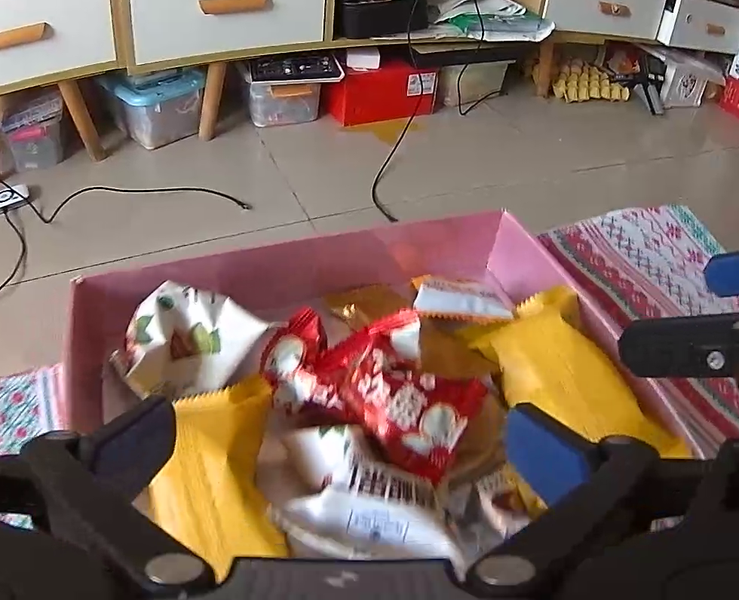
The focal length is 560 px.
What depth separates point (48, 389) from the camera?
254 mm

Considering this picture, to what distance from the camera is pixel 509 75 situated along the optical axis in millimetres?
1452

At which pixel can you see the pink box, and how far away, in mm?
(284,263), 294 mm

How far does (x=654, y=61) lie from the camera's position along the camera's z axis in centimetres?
139.8

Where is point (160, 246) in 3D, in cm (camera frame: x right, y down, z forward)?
(-32.6, -8.3, 83.5)

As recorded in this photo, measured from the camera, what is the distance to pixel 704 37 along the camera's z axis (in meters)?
1.377

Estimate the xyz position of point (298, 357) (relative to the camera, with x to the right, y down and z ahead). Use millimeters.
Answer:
(-31, 25, 244)

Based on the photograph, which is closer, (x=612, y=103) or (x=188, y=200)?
(x=188, y=200)

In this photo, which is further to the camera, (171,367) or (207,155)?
(207,155)

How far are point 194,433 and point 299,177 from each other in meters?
0.851

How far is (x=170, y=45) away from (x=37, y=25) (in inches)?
9.69

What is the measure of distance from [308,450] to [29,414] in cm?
15.1

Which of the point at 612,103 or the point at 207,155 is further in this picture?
the point at 612,103

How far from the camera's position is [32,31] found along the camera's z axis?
0.724 metres

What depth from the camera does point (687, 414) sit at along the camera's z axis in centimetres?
28.2

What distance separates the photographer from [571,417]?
22.3cm

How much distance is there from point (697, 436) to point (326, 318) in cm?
22.0

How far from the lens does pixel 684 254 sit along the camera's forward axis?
1.300 feet
